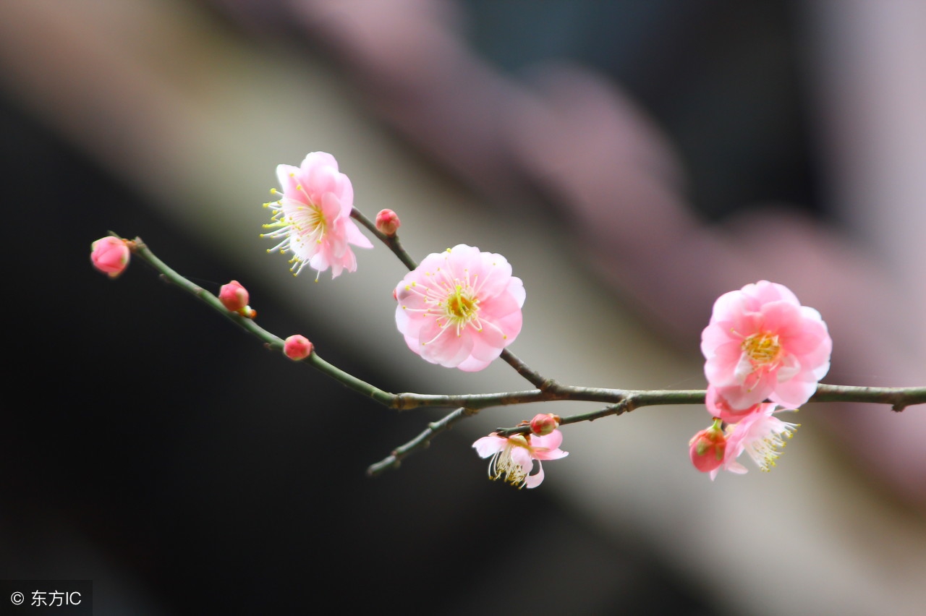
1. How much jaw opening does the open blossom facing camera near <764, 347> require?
2.4 centimetres
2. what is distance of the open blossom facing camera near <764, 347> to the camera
15.5 centimetres
